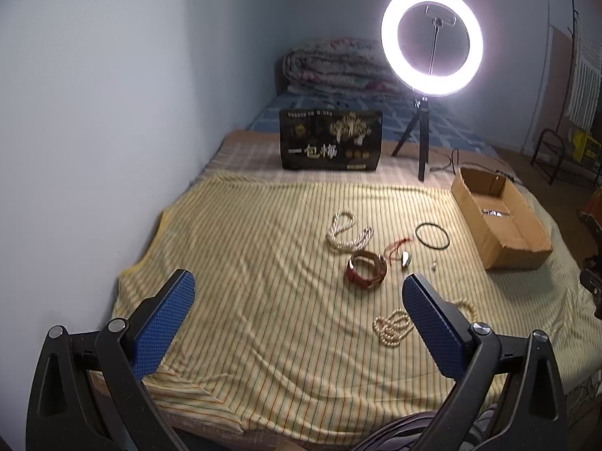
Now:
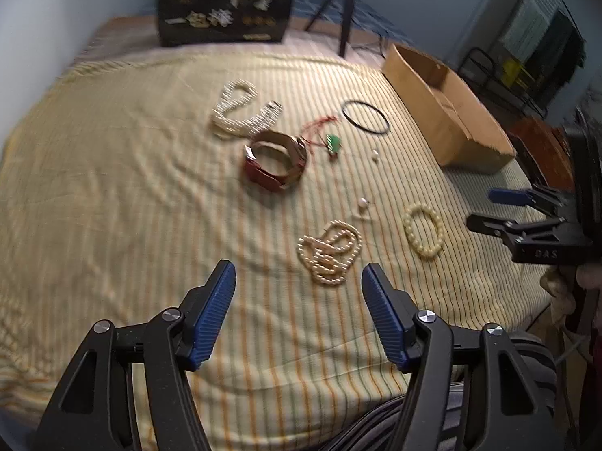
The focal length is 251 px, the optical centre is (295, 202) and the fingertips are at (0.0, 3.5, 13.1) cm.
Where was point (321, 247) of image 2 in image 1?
[388, 324]
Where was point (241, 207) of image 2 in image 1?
[342, 296]
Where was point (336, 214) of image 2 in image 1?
[401, 305]
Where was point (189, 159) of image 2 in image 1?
[312, 263]
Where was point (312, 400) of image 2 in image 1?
[363, 410]
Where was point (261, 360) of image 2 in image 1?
[338, 382]
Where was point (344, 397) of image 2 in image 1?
[383, 413]
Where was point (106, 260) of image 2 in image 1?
[251, 314]
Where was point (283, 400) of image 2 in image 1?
[345, 407]
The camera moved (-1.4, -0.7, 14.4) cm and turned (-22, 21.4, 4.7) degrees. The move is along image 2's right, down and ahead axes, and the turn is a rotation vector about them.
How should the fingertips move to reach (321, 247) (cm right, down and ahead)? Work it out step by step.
In image 1: (388, 324)
Lens distortion: too large to triangulate
Depth by eye ≈ 20.9 cm
Right of the camera = (x − centre x) × depth / focal length = (321 − 295) × 20.9 / 251 = 2.2 cm
Down from the camera = (y − centre y) × depth / focal length = (247 − 202) × 20.9 / 251 = 3.7 cm
Offset = (right, down, depth) − fingertips = (2.2, 3.7, 20.9) − (0.0, 3.5, 13.1) = (2.2, 0.2, 7.8) cm
Between the fingers? no
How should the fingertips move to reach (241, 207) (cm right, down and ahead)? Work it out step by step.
In image 1: (342, 296)
Lens distortion: too large to triangulate
Depth by eye ≈ 21.0 cm
Right of the camera = (x − centre x) × depth / focal length = (241 − 295) × 21.0 / 251 = -4.5 cm
Down from the camera = (y − centre y) × depth / focal length = (207 − 202) × 21.0 / 251 = 0.4 cm
Offset = (right, down, depth) − fingertips = (-4.5, 0.4, 21.0) − (0.0, 3.5, 13.1) = (-4.5, -3.1, 7.9) cm
Between the fingers? no
